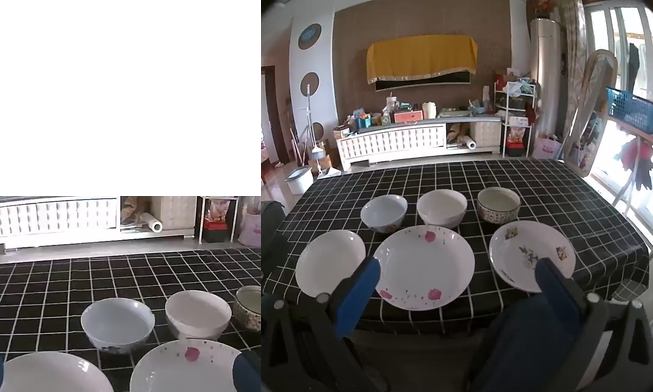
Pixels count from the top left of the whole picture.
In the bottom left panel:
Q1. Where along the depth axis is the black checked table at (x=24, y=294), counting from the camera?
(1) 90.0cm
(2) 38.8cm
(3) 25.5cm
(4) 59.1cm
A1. (4)

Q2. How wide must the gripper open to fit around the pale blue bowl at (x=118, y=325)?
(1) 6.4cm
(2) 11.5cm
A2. (2)

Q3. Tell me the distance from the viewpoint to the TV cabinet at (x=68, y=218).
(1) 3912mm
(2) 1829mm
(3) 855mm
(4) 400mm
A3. (2)

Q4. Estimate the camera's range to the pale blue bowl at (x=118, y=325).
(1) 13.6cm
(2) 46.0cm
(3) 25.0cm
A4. (2)

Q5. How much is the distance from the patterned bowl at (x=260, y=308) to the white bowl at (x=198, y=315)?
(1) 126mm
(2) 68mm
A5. (1)

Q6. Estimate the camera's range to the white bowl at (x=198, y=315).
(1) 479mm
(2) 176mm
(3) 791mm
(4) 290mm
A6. (1)

